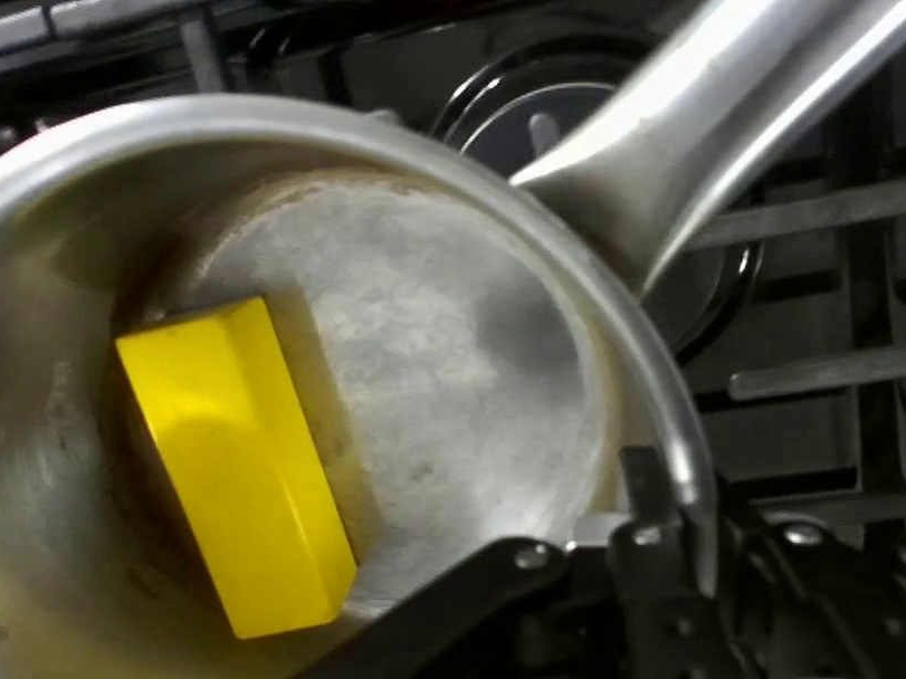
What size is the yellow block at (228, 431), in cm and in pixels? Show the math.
Real size ≈ 8.2 cm
Endpoints: (188, 319), (299, 629)
Apparent size = √((299 - 188)² + (629 - 319)²) = 329 px
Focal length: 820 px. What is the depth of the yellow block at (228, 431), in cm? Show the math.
Depth = focal length × real size / apparent size = 820 × 8.2 / 329 = 20.4 cm
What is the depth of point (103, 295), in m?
0.194
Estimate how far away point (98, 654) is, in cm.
18.6
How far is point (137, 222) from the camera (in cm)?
18.6
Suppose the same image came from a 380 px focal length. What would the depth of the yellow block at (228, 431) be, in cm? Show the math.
Depth = focal length × real size / apparent size = 380 × 8.2 / 329 = 9.5 cm
